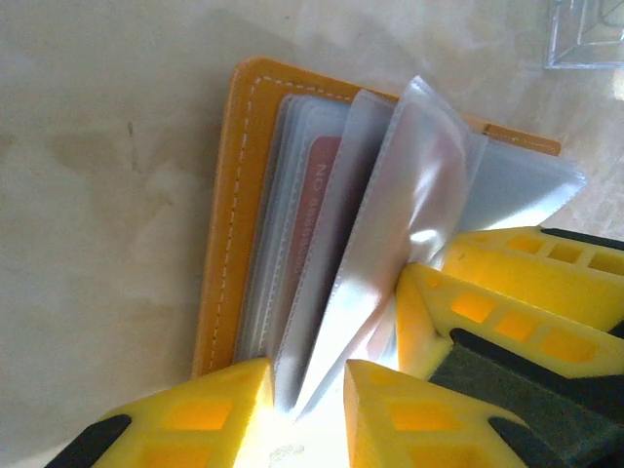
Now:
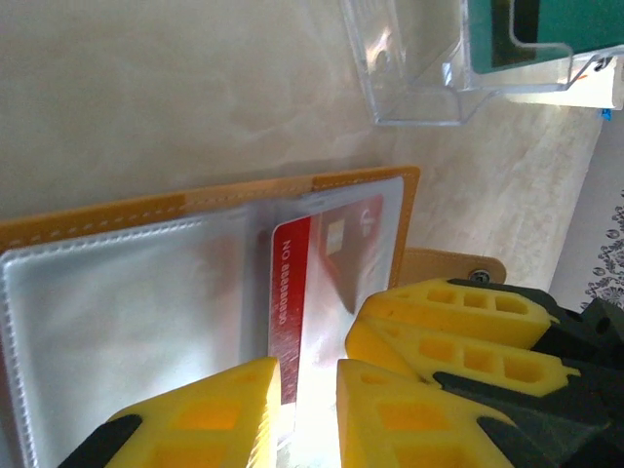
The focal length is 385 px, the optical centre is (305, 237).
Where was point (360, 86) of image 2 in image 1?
[548, 25]
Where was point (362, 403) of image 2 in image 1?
on the gripper
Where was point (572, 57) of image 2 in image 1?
out of view
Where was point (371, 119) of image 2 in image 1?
[545, 62]
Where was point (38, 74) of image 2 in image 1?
out of view
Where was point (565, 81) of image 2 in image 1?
out of view
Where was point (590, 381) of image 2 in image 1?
moved
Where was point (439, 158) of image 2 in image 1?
[575, 123]
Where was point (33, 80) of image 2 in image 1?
out of view
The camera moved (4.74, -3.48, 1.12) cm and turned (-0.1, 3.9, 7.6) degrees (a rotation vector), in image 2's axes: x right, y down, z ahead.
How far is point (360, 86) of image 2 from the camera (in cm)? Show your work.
Match in image 1: (548, 25)
Lens distortion: small
Without the rotation = (548, 25) rotated by (0.1, -3.9, -7.6) degrees = (485, 4)
Disparity in x = 485 - 360 = 125 px
Pixels from centre = 485 - 305 = 180 px
Depth = (focal length * move right - pixels from centre * move ahead) / disparity = (385 * 4.74 - 180 * 1.12) / 125 = (1824.9 - 201.6) / 125 = 1623.3 / 125 = 13.0 cm
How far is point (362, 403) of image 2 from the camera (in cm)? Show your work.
Match in image 1: it moves with the camera, so can't triangulate
Depth ~ 6.8 cm
